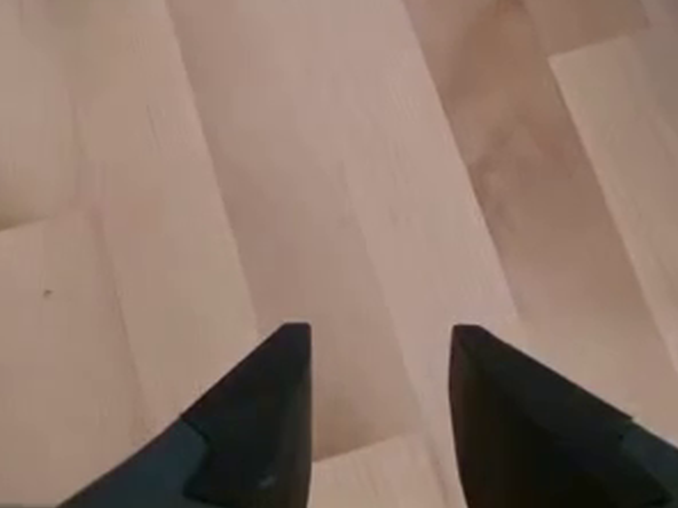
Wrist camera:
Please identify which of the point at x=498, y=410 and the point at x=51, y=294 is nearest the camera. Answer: The point at x=498, y=410, by the look of it.
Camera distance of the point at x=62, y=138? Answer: Depth: 284 mm.
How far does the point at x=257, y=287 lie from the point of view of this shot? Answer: Somewhere near 275 mm.
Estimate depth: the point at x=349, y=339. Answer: Estimated at 272 mm.
